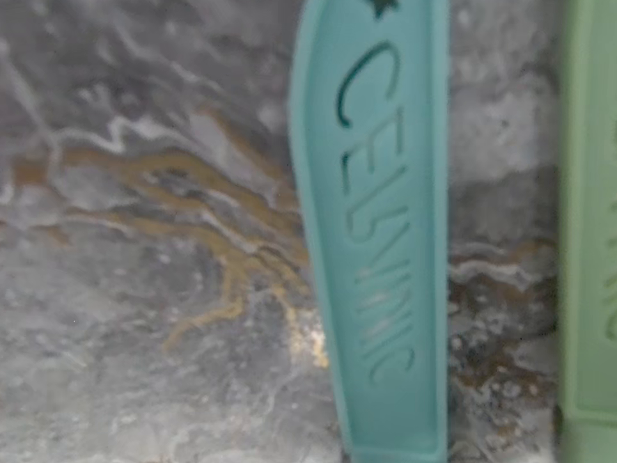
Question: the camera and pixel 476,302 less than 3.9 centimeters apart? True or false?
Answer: False.

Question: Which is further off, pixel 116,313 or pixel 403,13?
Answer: Pixel 116,313.

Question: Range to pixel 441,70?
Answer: 5.0 centimeters.

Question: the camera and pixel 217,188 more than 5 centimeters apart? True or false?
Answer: True.

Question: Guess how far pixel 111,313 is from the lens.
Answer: 8.7 centimeters.

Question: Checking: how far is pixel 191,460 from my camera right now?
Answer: 10.4 centimeters.

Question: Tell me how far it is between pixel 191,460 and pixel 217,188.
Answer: 6.7 centimeters.

